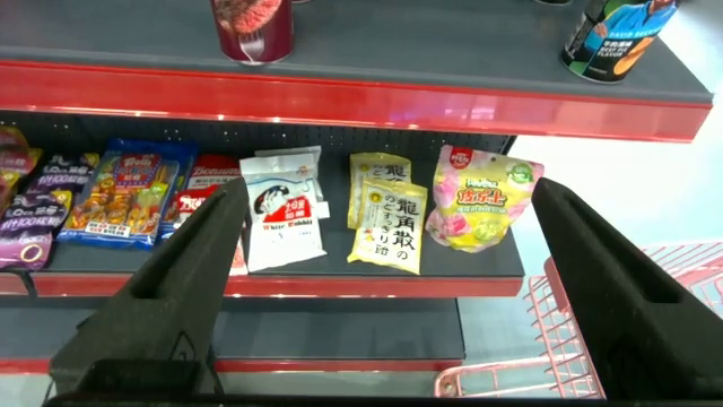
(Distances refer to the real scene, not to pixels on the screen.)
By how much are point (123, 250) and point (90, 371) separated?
27.89 inches

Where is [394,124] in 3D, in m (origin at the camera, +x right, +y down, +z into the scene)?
(0.032, -0.075, 0.343)

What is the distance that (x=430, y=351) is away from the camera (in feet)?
3.223

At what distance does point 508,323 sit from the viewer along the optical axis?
1.185 meters

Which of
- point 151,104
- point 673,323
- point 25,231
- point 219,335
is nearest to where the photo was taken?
point 673,323

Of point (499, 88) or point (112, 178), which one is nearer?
point (499, 88)

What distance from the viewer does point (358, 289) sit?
0.687 metres

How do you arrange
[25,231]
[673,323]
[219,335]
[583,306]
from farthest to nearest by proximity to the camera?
[219,335] → [25,231] → [583,306] → [673,323]

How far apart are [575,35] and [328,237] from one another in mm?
497

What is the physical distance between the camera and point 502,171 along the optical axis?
60.6cm

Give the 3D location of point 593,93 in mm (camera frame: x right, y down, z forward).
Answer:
(220, -106, 347)

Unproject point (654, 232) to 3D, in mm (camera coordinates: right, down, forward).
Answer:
(1139, 101, 1427)

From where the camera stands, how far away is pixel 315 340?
3.227 ft

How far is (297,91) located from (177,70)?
0.101 metres

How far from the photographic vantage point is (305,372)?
1007mm

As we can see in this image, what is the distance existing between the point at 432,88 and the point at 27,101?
1.146 feet

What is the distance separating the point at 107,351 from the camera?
0.064m

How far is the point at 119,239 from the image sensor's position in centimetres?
64.5

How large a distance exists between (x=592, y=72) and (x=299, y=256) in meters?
0.508

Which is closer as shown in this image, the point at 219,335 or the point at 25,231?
the point at 25,231

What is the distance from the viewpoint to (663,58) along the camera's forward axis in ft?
1.283

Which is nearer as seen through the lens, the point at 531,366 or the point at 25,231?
the point at 25,231

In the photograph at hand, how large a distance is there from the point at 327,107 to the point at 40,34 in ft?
0.852
